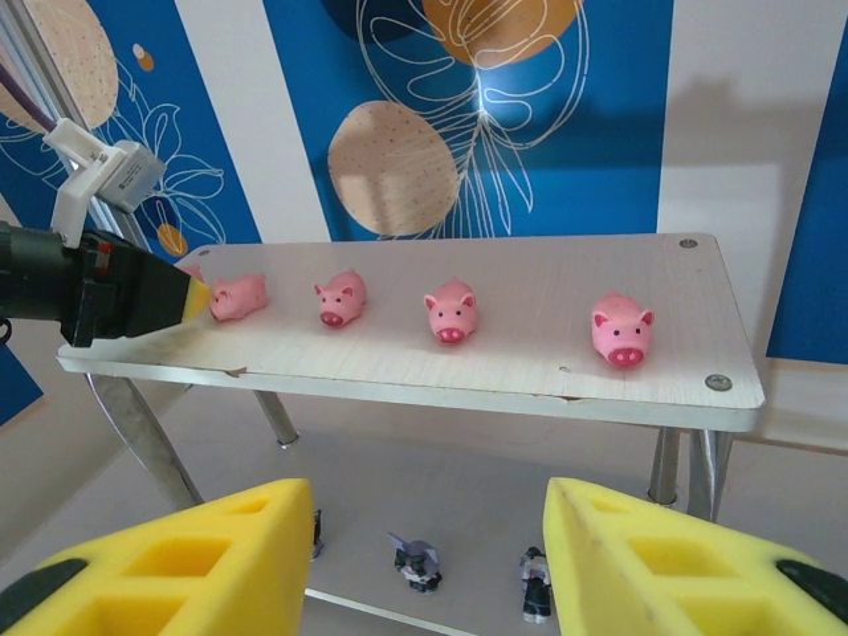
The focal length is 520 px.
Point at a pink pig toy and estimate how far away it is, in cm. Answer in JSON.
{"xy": [342, 294], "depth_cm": 36.9}
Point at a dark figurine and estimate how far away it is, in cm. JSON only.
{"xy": [416, 557], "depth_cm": 46.7}
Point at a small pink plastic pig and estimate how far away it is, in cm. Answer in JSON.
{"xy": [623, 323], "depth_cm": 28.3}
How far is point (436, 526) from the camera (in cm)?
55.0
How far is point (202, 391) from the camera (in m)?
0.93
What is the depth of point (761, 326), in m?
0.57
